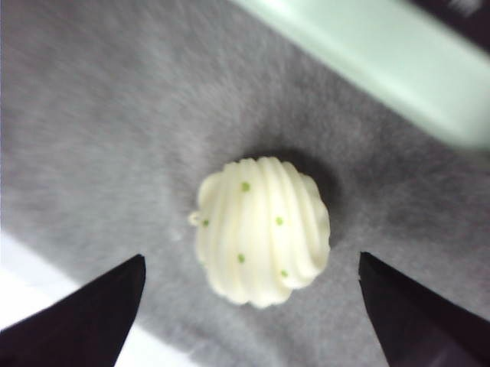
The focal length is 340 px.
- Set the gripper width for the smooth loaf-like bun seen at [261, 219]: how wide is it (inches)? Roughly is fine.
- About 2in, judging by the image.
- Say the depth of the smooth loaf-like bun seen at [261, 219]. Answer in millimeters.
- Looks like 118mm.
